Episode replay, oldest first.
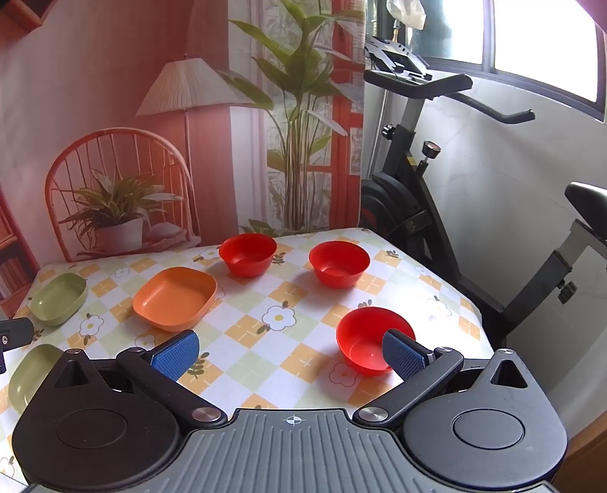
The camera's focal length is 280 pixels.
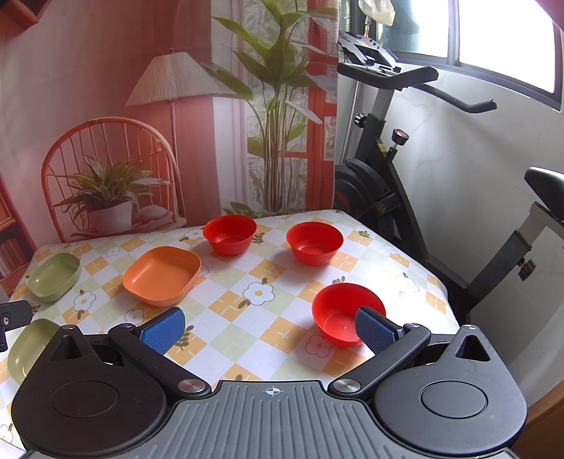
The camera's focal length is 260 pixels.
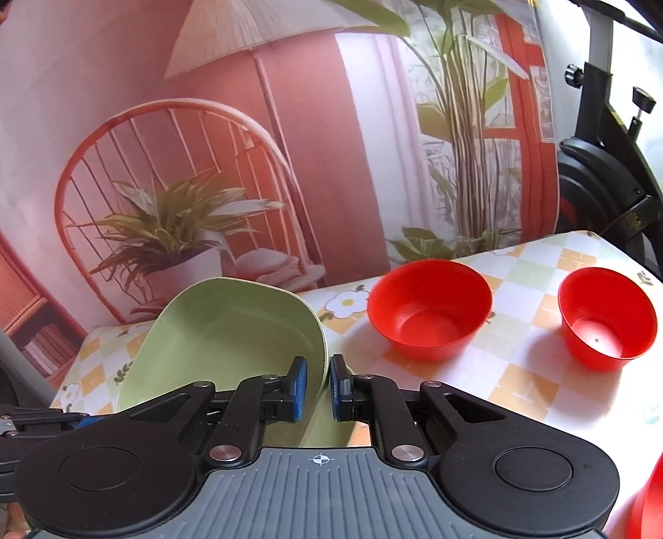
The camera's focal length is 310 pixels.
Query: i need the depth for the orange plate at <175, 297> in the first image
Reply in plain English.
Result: The depth is 52cm.
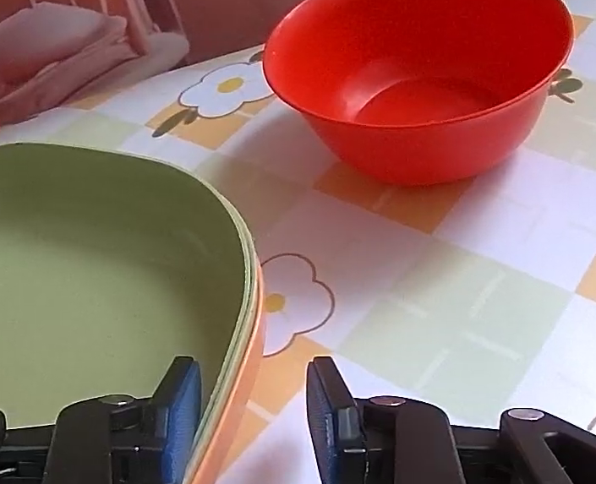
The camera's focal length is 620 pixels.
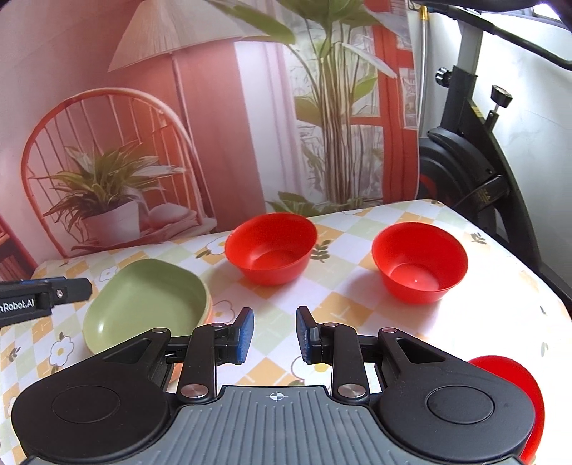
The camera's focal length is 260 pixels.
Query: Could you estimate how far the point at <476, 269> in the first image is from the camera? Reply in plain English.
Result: I'd estimate 94cm.
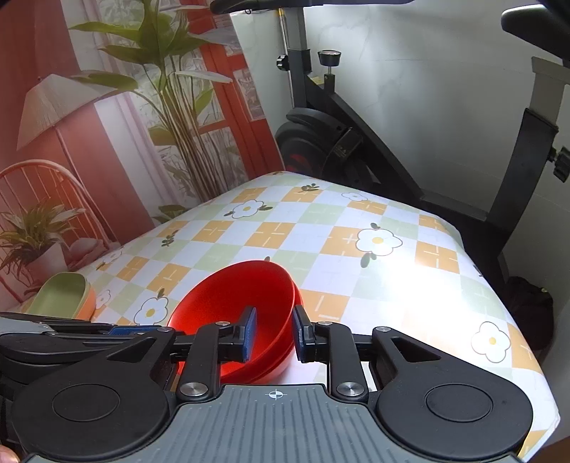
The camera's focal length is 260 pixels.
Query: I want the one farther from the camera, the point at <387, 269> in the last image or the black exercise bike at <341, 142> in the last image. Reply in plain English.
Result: That's the black exercise bike at <341, 142> in the last image.
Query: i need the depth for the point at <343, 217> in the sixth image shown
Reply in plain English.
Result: Around 37cm.
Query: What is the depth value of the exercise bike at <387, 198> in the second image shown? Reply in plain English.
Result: I'd say 80cm.
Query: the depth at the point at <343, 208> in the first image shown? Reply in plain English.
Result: 90cm, roughly.
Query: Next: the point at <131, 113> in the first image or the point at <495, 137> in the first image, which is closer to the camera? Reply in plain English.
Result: The point at <131, 113> in the first image sits closer.
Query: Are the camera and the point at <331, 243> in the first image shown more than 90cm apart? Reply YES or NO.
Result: NO
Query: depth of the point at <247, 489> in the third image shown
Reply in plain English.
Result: Roughly 5cm.
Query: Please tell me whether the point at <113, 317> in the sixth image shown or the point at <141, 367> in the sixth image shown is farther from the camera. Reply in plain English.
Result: Probably the point at <113, 317> in the sixth image shown.
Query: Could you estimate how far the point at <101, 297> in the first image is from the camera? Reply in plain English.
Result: About 52cm from the camera.
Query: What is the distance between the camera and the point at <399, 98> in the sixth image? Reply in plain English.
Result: Roughly 69cm.
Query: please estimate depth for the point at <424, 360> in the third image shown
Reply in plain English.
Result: It's roughly 27cm from the lens.
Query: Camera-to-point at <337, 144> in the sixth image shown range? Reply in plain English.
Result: 62cm from the camera.
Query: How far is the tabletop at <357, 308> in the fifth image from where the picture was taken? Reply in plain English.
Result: Roughly 30cm from the viewpoint.
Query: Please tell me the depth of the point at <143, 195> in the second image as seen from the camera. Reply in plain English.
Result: 69cm from the camera.
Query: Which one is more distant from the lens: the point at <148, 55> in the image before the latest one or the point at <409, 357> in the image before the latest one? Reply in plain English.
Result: It would be the point at <148, 55> in the image before the latest one.
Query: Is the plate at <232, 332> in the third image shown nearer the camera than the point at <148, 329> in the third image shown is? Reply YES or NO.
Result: YES
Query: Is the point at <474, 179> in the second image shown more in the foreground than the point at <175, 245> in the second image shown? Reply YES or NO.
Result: NO
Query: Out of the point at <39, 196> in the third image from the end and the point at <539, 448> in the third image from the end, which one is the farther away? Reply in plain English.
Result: The point at <39, 196> in the third image from the end lies farther out.
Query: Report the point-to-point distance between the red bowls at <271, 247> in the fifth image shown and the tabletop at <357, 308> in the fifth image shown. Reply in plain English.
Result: About 16cm apart.
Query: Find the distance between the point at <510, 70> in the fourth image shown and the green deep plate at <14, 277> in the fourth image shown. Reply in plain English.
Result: About 21cm, straight-line.
